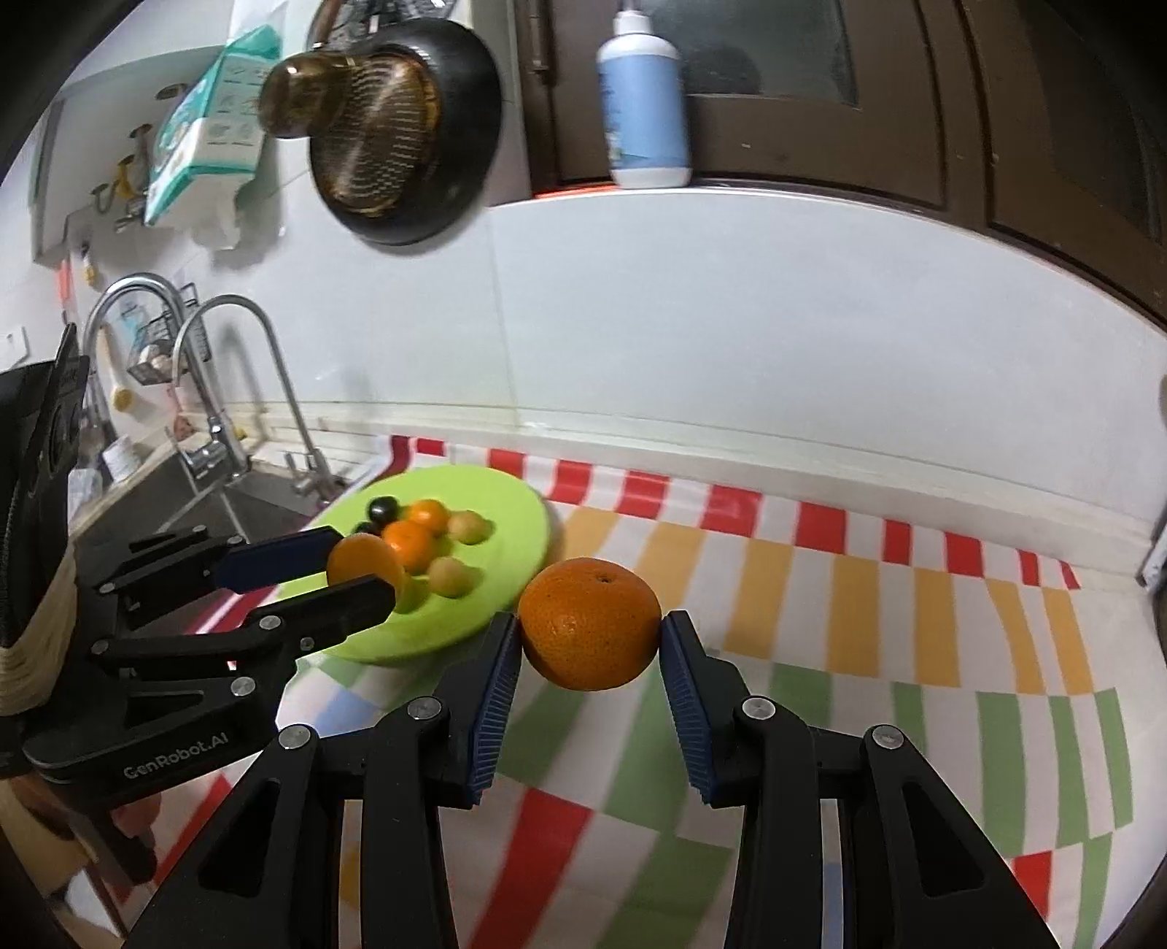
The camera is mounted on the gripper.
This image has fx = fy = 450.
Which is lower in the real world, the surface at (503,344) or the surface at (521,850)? It's the surface at (521,850).
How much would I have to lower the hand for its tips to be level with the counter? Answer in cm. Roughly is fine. The drop is 12 centimeters.
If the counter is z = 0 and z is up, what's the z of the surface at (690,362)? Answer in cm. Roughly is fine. It's 11 centimeters up.
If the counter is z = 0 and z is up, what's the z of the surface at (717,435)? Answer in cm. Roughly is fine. It's 5 centimeters up.
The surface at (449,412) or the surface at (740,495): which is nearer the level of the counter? The surface at (740,495) is lower.
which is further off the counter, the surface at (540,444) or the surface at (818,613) The surface at (540,444) is higher.
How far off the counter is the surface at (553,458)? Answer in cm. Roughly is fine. It's 2 centimeters up.
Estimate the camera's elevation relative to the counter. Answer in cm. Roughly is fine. The camera is at 22 centimeters.
